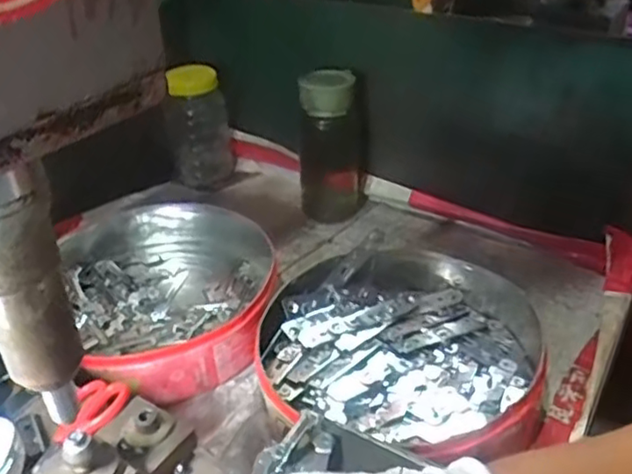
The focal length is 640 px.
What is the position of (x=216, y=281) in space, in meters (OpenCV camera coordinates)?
(-0.110, 0.049, 0.704)

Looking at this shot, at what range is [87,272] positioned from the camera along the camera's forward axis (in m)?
0.706

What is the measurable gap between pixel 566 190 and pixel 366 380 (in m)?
0.486

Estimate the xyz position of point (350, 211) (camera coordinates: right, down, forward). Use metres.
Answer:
(0.045, -0.033, 0.820)

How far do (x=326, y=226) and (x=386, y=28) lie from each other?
9.70 inches

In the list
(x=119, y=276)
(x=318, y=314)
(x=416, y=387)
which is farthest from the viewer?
(x=119, y=276)

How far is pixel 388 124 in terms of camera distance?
87.3 cm

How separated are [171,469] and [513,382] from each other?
0.314m

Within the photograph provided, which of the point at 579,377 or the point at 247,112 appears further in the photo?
the point at 247,112

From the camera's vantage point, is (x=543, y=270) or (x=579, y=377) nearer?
(x=579, y=377)

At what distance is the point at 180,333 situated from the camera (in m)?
0.632

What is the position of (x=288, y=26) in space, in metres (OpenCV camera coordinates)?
(-0.041, -0.312, 0.944)

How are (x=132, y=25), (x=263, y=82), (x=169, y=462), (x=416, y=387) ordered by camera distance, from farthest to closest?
(x=263, y=82), (x=416, y=387), (x=169, y=462), (x=132, y=25)

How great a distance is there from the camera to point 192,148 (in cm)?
86.3

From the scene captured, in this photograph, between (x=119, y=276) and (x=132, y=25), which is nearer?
(x=132, y=25)

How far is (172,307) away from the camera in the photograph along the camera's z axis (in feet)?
2.193

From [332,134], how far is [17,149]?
0.543m

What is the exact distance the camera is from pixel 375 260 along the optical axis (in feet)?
2.219

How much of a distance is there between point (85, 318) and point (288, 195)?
0.332 meters

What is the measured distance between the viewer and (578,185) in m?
0.862

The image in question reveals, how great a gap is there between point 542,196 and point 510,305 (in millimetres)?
339

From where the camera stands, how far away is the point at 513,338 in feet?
1.989

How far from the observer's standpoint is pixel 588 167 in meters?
0.813
